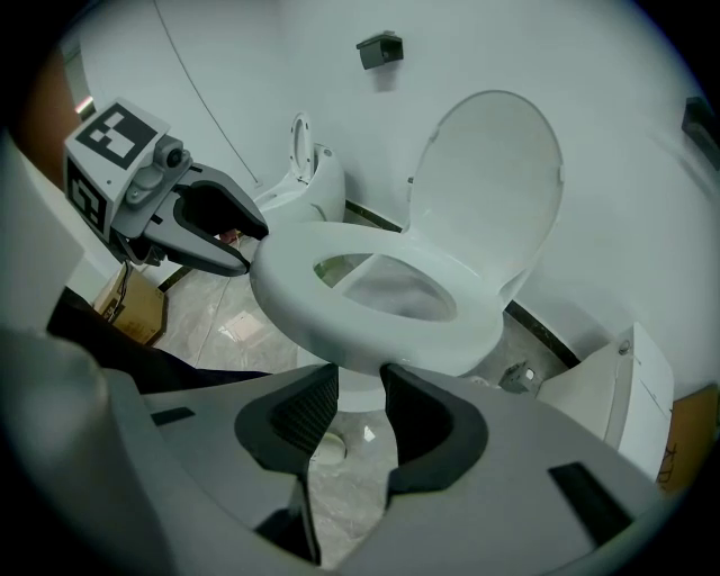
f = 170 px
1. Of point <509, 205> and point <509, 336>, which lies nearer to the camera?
point <509, 205>
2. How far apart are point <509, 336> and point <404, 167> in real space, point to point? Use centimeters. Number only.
100.3
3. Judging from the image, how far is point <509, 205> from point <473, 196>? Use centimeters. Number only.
8.4
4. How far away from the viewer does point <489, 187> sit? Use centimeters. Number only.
29.0
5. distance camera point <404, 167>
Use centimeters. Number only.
77.9
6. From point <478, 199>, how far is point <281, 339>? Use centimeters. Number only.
96.2
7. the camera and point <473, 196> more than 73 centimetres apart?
nope
